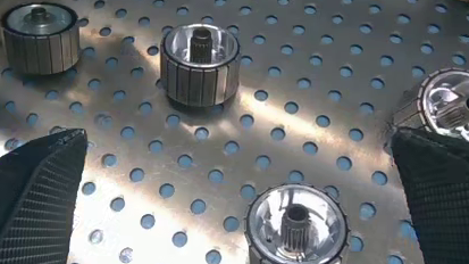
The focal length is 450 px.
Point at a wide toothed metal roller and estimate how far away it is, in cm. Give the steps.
Location: (40, 30)
Edges: (3, 39), (78, 39)
Apparent size = 78 - 3 = 75 px
Actual size ~ 3.6 cm
Distance = focal length * actual size / apparent size = 450 * 3.6 / 75 = 21.6 cm
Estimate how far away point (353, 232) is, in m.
0.191
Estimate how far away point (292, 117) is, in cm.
22.5
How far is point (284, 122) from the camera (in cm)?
22.4
